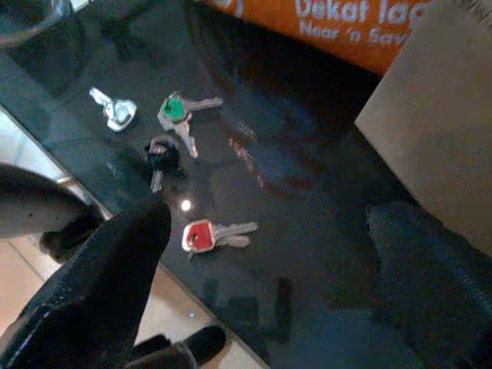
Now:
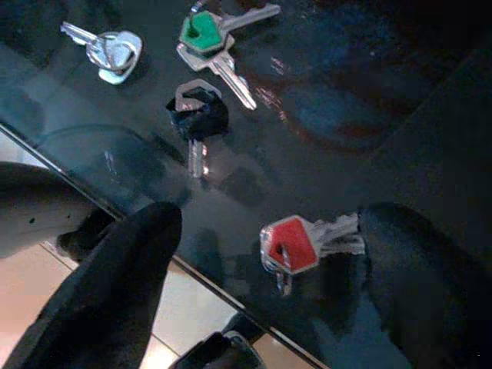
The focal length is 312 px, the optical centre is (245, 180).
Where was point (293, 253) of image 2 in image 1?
[199, 240]
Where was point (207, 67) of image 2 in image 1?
[173, 129]
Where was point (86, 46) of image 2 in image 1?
[103, 106]
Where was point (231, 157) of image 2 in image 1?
[177, 183]
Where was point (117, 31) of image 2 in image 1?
[124, 98]
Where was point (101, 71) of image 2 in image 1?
[109, 121]
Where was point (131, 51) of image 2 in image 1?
[128, 113]
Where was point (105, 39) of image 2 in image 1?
[115, 102]
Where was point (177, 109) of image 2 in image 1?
[150, 150]
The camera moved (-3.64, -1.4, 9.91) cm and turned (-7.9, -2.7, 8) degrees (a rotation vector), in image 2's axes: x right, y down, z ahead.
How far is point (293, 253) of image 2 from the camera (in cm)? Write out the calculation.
Match in image 1: (199, 240)
Lens distortion: small
With the camera's turn undone = (199, 240) rotated by (7.9, 2.7, -8) degrees = (220, 201)
Shift in x = 220 - 293 = -73 px
Pixels from centre = 220 - 245 = -25 px
Depth = (focal length × move right - pixels from centre × move ahead) / shift = (312 × (-3.64) - (-25) × 9.91) / (-73) = (-1135.68 - (-247.75)) / (-73) = -887.93 / (-73) = 12.2 cm
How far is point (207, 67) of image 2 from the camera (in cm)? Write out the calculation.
Match in image 1: (173, 129)
Lens distortion: small
With the camera's turn undone = (173, 129) rotated by (7.9, 2.7, -8) degrees = (177, 94)
Shift in x = 177 - 207 = -30 px
Pixels from centre = 177 - 245 = -68 px
Depth = (focal length × move right - pixels from centre × move ahead) / shift = (312 × (-3.64) - (-68) × 9.91) / (-30) = (-1135.68 - (-673.88)) / (-30) = -461.8 / (-30) = 15.4 cm
